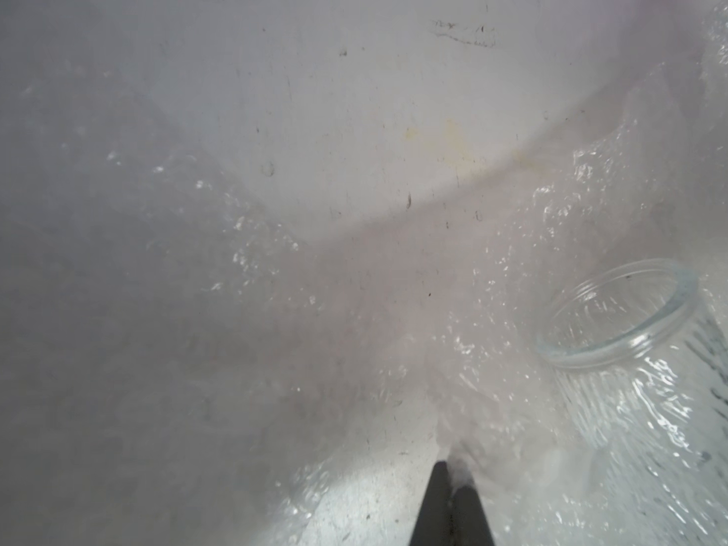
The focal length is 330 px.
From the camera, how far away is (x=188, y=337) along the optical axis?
118 millimetres

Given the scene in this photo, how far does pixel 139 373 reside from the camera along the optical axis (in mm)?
114

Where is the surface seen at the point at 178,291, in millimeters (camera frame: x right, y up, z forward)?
(-58, -6, 118)

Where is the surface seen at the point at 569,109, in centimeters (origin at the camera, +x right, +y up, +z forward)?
(11.8, 8.8, 17.3)

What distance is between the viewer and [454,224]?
0.485 ft

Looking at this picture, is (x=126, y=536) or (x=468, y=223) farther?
(x=468, y=223)

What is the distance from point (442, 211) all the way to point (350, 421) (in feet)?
0.297

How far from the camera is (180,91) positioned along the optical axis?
0.124 meters

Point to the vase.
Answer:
(652, 379)

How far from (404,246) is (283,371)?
65 mm

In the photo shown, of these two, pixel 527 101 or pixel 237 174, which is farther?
pixel 527 101

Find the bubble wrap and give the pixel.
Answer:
[494, 379]

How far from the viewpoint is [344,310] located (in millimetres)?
131

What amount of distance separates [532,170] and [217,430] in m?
0.173

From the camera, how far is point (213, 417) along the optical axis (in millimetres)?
118

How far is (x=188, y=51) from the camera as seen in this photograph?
0.126 metres

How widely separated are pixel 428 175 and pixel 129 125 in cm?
10.6

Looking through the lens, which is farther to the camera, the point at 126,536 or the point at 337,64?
the point at 337,64

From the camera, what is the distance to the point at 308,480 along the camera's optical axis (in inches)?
4.88
